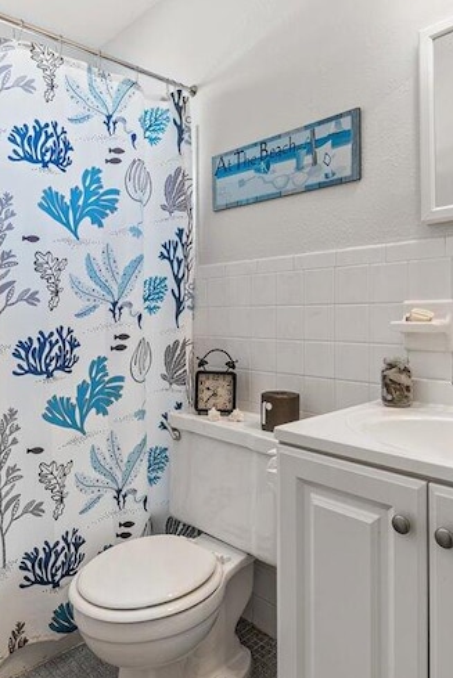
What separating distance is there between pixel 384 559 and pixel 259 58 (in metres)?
1.57

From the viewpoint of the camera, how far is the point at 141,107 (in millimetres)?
1766

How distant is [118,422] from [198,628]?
2.25ft

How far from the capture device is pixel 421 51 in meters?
1.27

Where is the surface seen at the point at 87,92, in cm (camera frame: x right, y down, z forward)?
(-46, -83, 162)

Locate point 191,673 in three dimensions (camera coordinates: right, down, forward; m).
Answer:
(-0.10, 0.96, 1.53)

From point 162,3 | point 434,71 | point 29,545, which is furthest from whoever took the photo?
point 162,3

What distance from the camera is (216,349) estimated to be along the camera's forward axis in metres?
1.89

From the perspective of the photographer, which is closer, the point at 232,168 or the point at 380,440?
the point at 380,440

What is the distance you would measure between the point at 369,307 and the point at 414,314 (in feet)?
0.54

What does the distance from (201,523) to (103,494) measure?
34 centimetres

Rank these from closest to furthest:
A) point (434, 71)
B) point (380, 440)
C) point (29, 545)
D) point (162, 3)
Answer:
point (380, 440)
point (434, 71)
point (29, 545)
point (162, 3)

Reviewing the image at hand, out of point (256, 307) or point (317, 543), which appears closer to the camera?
point (317, 543)

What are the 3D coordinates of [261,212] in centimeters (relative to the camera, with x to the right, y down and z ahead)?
(12, -45, 175)

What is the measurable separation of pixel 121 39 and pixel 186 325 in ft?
4.56

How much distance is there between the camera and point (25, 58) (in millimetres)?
1474

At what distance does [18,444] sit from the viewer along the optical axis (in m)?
1.53

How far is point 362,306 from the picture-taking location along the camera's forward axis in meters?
1.45

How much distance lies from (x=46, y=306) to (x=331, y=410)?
94cm

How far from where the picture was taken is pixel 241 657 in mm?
1642

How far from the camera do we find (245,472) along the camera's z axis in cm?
157

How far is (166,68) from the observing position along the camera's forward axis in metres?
2.02
